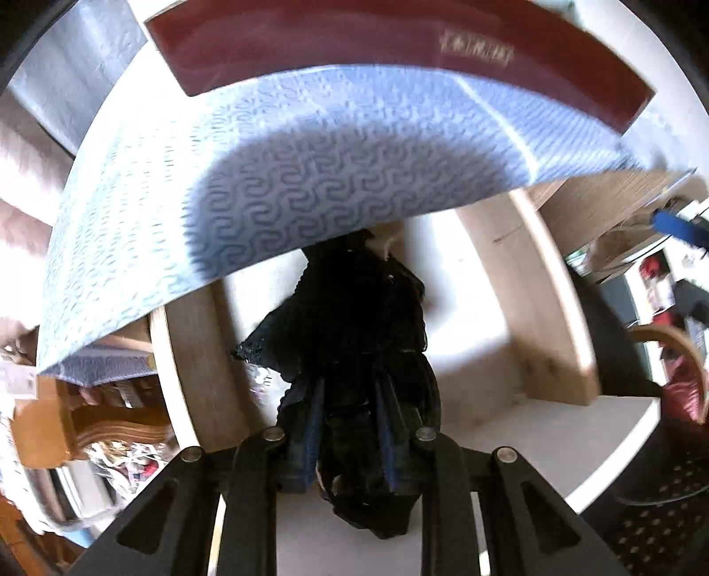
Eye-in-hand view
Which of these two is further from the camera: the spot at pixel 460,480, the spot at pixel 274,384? spot at pixel 274,384
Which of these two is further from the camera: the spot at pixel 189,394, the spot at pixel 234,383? spot at pixel 234,383
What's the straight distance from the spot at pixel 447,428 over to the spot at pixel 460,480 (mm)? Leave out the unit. 105
